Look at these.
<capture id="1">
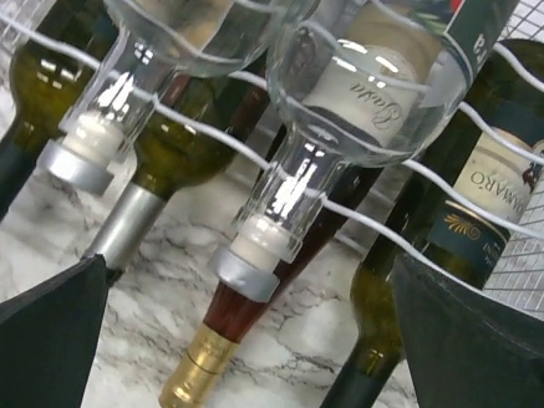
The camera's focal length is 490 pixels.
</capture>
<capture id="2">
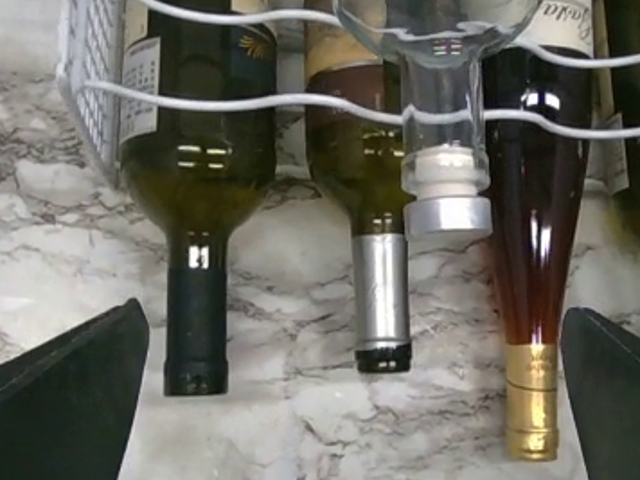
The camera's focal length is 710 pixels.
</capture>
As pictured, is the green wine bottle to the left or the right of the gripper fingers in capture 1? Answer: right
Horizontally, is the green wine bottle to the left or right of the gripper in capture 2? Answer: left
